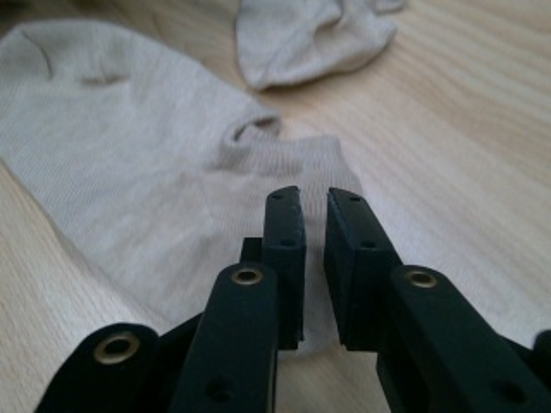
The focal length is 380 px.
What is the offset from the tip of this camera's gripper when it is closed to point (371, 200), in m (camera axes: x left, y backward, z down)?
(-0.023, -0.018, -0.009)

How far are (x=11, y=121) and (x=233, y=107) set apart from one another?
9.9 centimetres

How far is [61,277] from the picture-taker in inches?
4.95

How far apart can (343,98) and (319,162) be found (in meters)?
0.051

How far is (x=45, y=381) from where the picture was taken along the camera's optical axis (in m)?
0.111

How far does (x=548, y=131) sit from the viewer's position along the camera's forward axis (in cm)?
13.9

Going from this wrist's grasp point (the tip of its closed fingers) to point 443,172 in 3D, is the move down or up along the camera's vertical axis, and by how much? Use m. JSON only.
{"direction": "up", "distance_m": 0.019}

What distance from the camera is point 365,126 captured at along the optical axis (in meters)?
0.146

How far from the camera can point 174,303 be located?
9.6cm

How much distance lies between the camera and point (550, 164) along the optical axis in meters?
0.132

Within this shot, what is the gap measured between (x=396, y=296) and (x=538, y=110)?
4.95 inches

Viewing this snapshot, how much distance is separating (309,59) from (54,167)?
0.109 metres

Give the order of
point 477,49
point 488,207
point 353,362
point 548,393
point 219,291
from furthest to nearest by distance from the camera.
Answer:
point 477,49 > point 488,207 > point 353,362 > point 219,291 > point 548,393

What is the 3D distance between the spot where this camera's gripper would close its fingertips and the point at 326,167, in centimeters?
1.9

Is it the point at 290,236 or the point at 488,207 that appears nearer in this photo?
the point at 290,236

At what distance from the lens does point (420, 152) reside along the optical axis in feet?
0.454

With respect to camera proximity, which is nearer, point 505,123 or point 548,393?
point 548,393

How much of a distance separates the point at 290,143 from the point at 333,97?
45 millimetres

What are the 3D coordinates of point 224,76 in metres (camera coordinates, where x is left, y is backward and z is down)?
(0.022, -0.165, -0.057)

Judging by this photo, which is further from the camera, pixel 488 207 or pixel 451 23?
pixel 451 23

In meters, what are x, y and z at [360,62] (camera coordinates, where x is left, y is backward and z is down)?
(-0.037, -0.162, -0.063)

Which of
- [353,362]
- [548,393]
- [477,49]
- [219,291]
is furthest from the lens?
[477,49]

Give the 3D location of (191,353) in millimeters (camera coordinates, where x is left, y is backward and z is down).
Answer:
(12, -53, 21)

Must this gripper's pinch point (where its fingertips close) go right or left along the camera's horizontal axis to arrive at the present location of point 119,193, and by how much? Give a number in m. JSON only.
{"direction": "left", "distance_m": 0.060}

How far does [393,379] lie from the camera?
66mm

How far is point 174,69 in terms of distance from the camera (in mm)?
148

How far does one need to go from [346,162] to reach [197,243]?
0.216 feet
